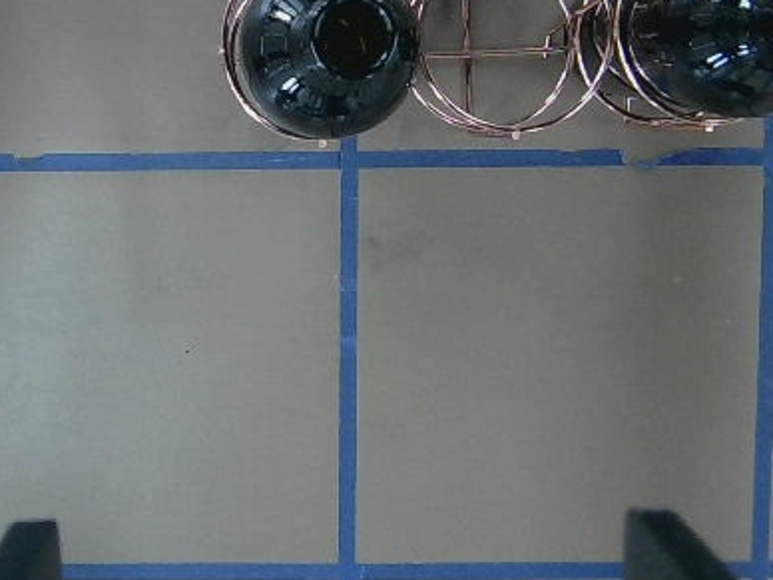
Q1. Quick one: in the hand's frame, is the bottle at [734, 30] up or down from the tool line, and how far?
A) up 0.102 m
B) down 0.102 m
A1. A) up 0.102 m

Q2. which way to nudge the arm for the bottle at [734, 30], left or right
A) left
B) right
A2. B) right

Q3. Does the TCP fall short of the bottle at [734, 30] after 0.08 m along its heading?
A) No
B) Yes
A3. B) Yes

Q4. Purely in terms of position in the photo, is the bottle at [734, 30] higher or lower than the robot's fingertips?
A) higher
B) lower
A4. A) higher

